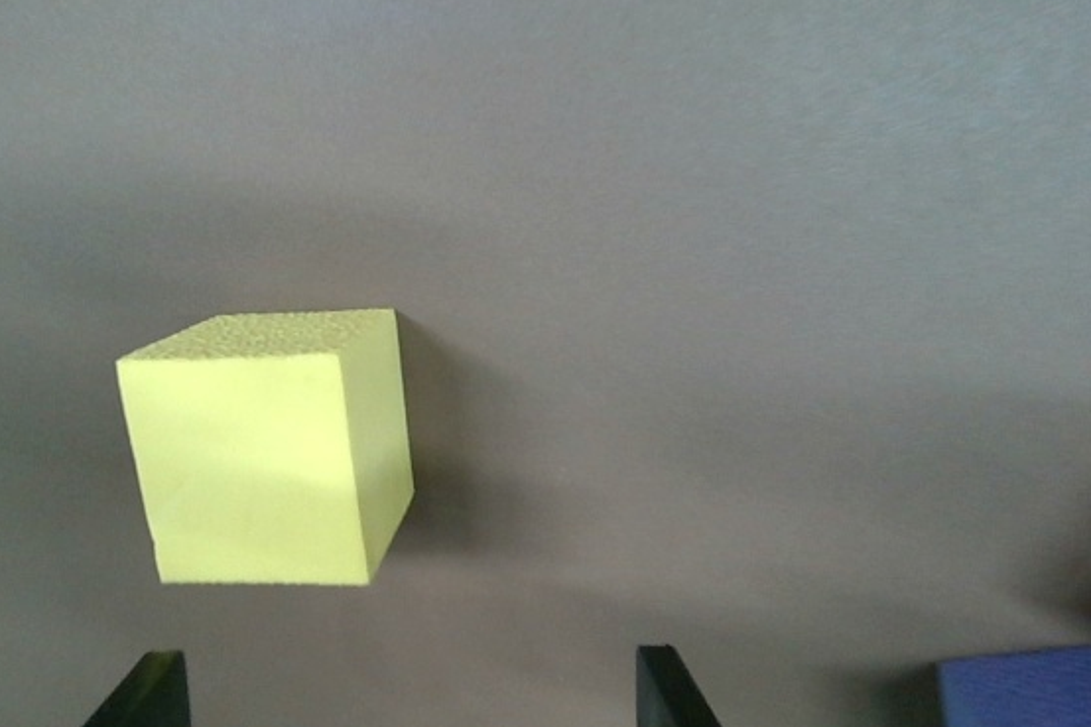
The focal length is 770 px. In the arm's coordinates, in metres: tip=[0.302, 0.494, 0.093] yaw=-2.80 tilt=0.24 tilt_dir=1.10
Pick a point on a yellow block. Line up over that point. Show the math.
Yellow block: at (266, 418)
Where the gripper would land: (477, 486)
Gap right in the image ≈ -0.041 m
Gap up in the image ≈ 0.043 m
Image right, in the arm's axes = (cos(yaw), sin(yaw)) = (cos(-2.80), sin(-2.80)) = (-0.942, -0.335)
Image up, in the arm's axes = (-sin(yaw), cos(yaw)) = (0.335, -0.942)
Move = gap right × image right + gap up × image up = -0.041 × (-0.942, -0.335) + 0.043 × (0.335, -0.942) = (0.053, -0.027) m
Target = tip + move = (0.302, 0.494) + (0.053, -0.027) = (0.355, 0.467) m
Distance to move = √(0.053² + (-0.027)²) = 0.059 m
Lined up before moving (within 0.02 m)? 0.059 ≥ 0.02, so no
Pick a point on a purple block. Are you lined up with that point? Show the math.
Purple block: at (1015, 708)
Where the gripper would land: (477, 486)
Gap right in the image ≈ 0.162 m
Gap up in the image ≈ -0.054 m
Image right, in the arm's axes = (cos(yaw), sin(yaw)) = (cos(-2.80), sin(-2.80)) = (-0.942, -0.335)
Image up, in the arm's axes = (-sin(yaw), cos(yaw)) = (0.335, -0.942)
Move = gap right × image right + gap up × image up = 0.162 × (-0.942, -0.335) + (-0.054) × (0.335, -0.942) = (-0.171, -0.003) m
Target = tip + move = (0.302, 0.494) + (-0.171, -0.003) = (0.131, 0.491) m
Distance to move = √((-0.171)² + (-0.003)²) = 0.171 m
Lined up (within 0.02 m)? 0.171 ≥ 0.02, so no
